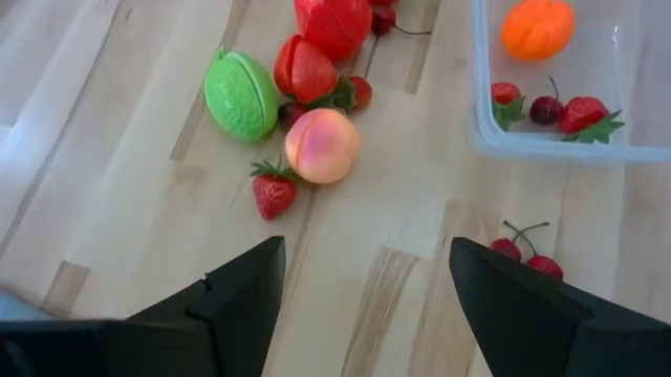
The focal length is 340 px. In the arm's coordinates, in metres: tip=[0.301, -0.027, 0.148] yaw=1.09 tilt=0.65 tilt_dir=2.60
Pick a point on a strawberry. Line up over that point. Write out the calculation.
Strawberry: at (274, 194)
Going straight down, the gripper lands at: (343, 277)
Gap right in the picture ≈ -0.051 m
Gap up in the picture ≈ 0.057 m
Picture right, in the arm's axes = (cos(yaw), sin(yaw)) = (cos(1.09), sin(1.09)) = (0.462, 0.887)
Picture up, in the arm's axes = (-sin(yaw), cos(yaw)) = (-0.887, 0.462)
Move = gap right * picture right + gap up * picture up = -0.051 * (0.462, 0.887) + 0.057 * (-0.887, 0.462) = (-0.074, -0.019) m
Goal = tip + move = (0.301, -0.027) + (-0.074, -0.019) = (0.227, -0.046) m
Distance to move = sqrt((-0.074)^2 + (-0.019)^2) = 0.076 m
Lined up already (within 0.02 m)? 0.076 >= 0.02, so no
